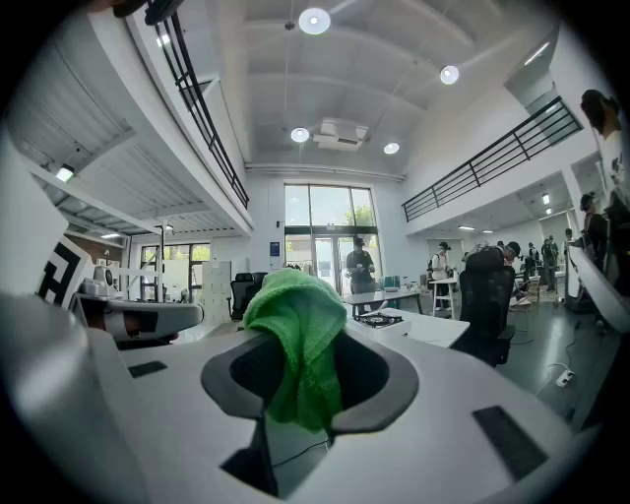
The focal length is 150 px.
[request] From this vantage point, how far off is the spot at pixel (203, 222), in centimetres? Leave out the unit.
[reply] 347.6
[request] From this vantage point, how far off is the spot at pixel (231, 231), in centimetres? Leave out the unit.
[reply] 414.5
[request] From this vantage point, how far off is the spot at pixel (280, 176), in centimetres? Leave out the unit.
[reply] 481.0
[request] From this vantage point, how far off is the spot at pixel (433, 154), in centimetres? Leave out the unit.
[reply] 341.3
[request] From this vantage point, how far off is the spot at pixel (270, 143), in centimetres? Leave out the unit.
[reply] 410.2
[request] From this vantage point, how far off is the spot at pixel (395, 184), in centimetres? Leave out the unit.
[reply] 537.4
